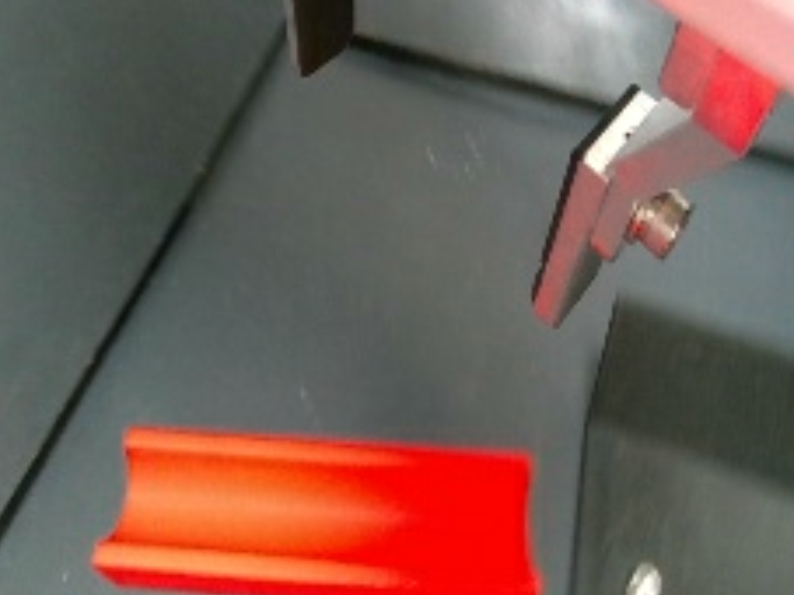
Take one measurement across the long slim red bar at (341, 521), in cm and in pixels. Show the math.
Physical span ≈ 14.6 cm
Endpoints: (123, 507), (525, 534)
Apparent span = √((525 - 123)² + (534 - 507)²) = 403 px
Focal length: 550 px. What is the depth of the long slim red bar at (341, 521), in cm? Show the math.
Depth = focal length · physical span / apparent span = 550 · 14.6 / 403 = 19.9 cm
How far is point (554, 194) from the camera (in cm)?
28.9
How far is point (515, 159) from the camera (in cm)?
30.1
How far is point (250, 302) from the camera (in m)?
0.257
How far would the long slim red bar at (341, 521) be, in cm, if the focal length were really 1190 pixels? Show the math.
Depth = focal length · physical span / apparent span = 1190 · 14.6 / 403 = 43.1 cm
